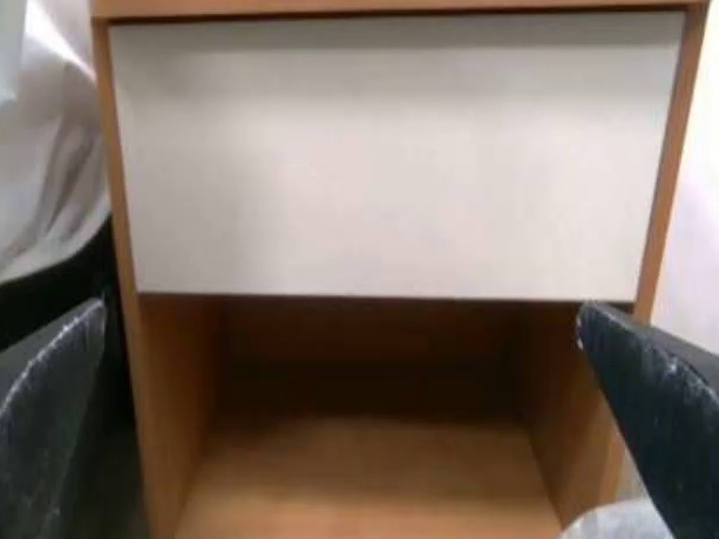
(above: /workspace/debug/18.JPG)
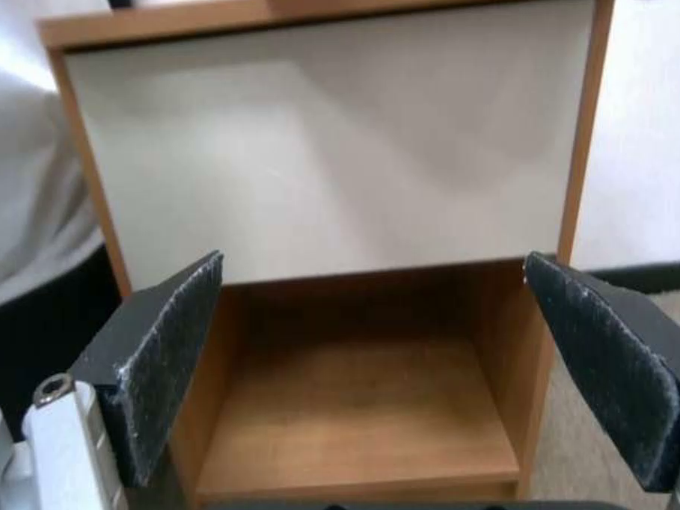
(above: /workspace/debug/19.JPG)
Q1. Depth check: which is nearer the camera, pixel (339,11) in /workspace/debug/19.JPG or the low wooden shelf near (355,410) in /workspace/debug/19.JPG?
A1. pixel (339,11) in /workspace/debug/19.JPG

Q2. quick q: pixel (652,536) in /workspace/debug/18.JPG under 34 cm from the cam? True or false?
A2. true

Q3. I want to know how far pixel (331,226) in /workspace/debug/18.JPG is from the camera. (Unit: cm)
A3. roughly 40.0 cm

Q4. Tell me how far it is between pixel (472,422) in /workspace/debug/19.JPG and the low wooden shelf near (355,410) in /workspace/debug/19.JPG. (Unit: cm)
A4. roughly 14.2 cm

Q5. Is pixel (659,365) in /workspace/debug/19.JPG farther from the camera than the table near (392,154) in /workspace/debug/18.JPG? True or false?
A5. false

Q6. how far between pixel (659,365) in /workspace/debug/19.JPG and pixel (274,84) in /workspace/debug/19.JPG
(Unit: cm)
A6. roughly 22.7 cm

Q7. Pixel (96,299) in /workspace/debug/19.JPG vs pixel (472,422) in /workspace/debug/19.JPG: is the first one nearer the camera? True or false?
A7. true

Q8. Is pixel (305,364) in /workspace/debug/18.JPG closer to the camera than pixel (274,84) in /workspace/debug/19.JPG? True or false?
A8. false

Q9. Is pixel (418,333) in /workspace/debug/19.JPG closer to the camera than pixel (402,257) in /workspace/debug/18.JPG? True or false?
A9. false

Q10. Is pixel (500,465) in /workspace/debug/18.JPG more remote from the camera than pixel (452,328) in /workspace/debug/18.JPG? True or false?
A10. false

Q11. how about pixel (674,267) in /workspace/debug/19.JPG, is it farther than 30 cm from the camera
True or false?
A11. true

